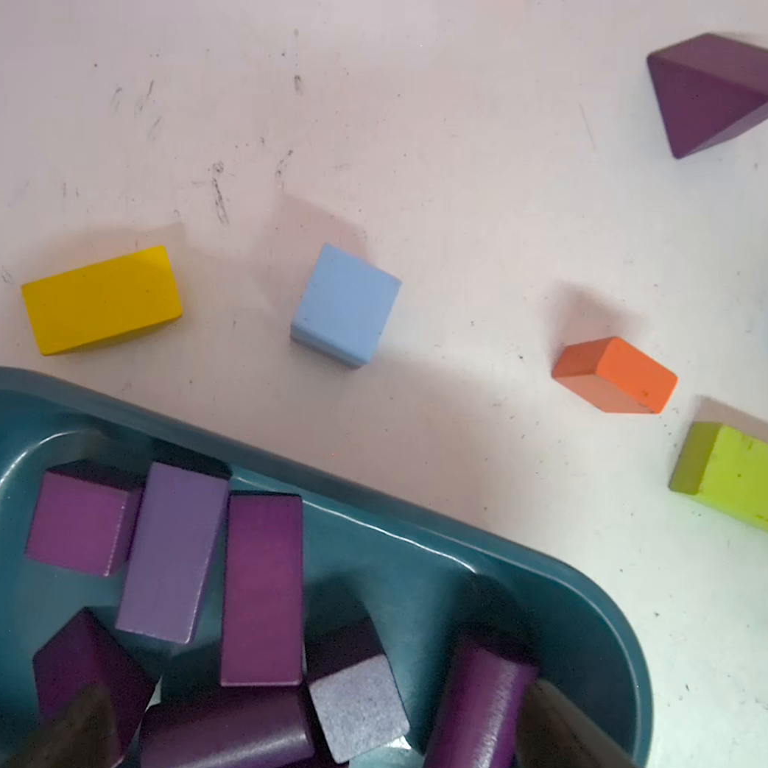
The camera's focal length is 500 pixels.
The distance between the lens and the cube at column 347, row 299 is 16.9 centimeters.
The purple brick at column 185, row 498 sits 18.0 centimeters from the camera.
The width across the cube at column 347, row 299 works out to 2.9 centimeters.
